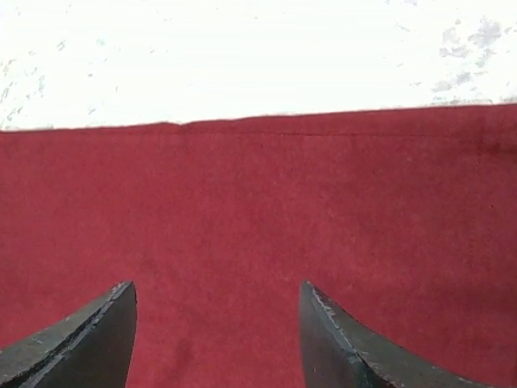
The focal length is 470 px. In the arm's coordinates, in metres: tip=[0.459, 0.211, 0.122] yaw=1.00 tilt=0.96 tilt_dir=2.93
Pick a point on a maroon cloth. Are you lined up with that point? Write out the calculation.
Maroon cloth: at (406, 211)
Spot straight below the gripper: (316, 271)
Offset right in the picture ~ 0.044 m
Offset up in the picture ~ 0.029 m
Picture right, in the arm's axes = (cos(yaw), sin(yaw)) = (cos(1.00), sin(1.00)) = (0.540, 0.841)
Picture up, in the arm's axes = (-sin(yaw), cos(yaw)) = (-0.841, 0.540)
Move = offset right * picture right + offset up * picture up = 0.044 * (0.540, 0.841) + 0.029 * (-0.841, 0.540) = (-0.001, 0.053) m
Target = tip + move = (0.459, 0.211) + (-0.001, 0.053) = (0.458, 0.264) m
Length of the move = sqrt((-0.001)**2 + 0.053**2) = 0.053 m
Lined up (within 0.02 m)? 0.053 >= 0.02, so no
